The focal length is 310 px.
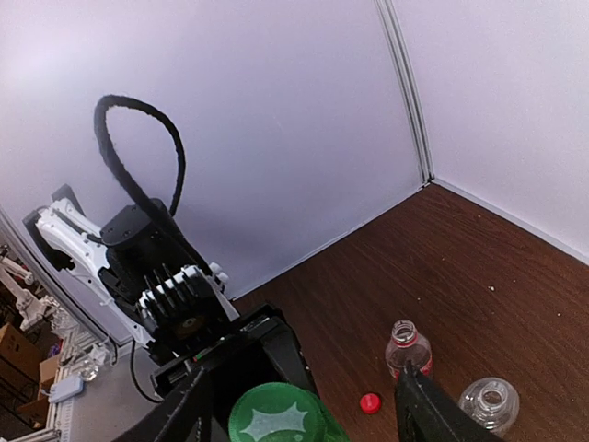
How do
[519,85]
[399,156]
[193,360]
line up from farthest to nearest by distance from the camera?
[399,156] → [519,85] → [193,360]

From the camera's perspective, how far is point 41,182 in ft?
1.624

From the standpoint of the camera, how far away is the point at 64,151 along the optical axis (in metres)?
0.496

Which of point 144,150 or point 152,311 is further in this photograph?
point 144,150

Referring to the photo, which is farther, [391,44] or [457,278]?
[391,44]

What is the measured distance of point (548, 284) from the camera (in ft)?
1.411

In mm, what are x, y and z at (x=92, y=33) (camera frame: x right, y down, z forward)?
(-393, -353, 431)

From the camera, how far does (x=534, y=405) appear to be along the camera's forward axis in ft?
0.972

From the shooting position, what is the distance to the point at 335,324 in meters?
0.567

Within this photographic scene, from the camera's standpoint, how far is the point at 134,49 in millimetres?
480

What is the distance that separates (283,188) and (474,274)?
451mm

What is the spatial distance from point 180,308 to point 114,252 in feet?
0.356

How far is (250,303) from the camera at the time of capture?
0.700 meters

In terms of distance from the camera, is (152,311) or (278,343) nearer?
(152,311)

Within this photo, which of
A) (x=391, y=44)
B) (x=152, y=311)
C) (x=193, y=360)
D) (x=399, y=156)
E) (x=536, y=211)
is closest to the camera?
(x=152, y=311)

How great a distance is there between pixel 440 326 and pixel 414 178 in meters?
0.498

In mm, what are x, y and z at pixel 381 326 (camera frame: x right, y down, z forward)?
(148, 192, 524)

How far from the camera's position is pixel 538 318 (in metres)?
0.395

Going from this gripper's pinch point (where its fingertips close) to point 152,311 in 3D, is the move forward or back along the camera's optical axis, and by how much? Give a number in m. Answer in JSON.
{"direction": "forward", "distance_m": 0.028}

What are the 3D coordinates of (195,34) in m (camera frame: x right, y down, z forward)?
(-0.201, -0.359, 0.514)

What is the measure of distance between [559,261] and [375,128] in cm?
52.6

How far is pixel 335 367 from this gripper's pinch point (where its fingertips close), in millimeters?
450

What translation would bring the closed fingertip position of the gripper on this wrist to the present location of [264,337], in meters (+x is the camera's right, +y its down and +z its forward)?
(-0.023, 0.018, 0.089)

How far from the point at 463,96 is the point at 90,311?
1026 mm

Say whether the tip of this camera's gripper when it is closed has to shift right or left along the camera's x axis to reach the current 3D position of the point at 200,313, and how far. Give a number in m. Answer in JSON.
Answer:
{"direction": "left", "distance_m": 0.049}

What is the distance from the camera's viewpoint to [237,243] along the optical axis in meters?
0.721

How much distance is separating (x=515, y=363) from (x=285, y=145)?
0.613 meters
